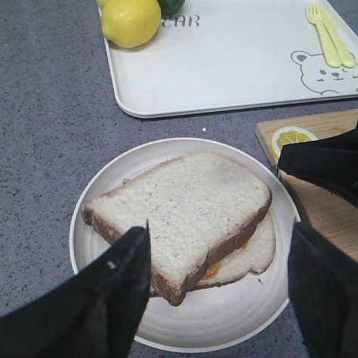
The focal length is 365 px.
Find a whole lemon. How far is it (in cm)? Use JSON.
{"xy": [130, 21], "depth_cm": 44.5}
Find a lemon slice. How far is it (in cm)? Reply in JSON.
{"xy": [292, 137], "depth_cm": 40.3}
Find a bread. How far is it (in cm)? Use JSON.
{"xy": [181, 205], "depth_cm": 29.5}
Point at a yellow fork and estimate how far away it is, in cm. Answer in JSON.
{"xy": [327, 47], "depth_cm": 54.5}
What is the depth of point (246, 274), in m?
0.31
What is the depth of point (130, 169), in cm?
35.3
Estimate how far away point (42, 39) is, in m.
0.47
